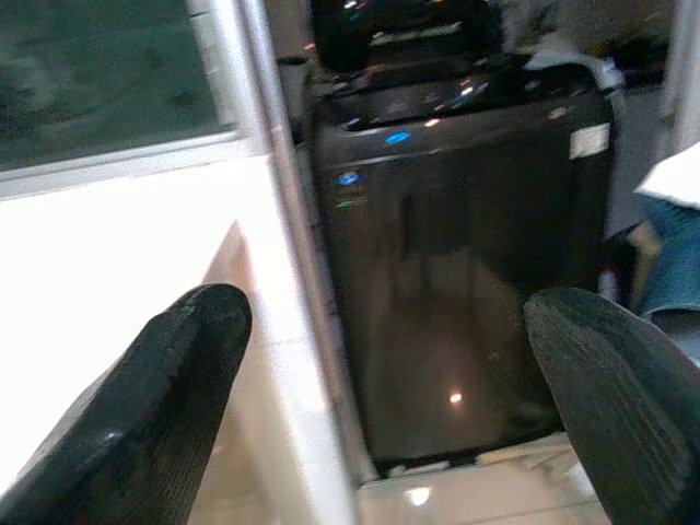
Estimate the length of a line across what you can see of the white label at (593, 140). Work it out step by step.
True size ≈ 6.2 cm
Edges: (570, 145), (608, 137)
Apparent size = √((608 - 570)² + (145 - 137)²) = 39 px
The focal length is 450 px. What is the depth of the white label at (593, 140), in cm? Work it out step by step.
Distance = focal length · true size / apparent size = 450 · 6.2 / 39 = 71.5 cm
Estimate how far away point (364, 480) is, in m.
0.94
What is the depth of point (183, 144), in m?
0.56
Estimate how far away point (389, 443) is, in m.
0.99
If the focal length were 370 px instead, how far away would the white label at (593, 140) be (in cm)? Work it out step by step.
Distance = focal length · true size / apparent size = 370 · 6.2 / 39 = 58.8 cm
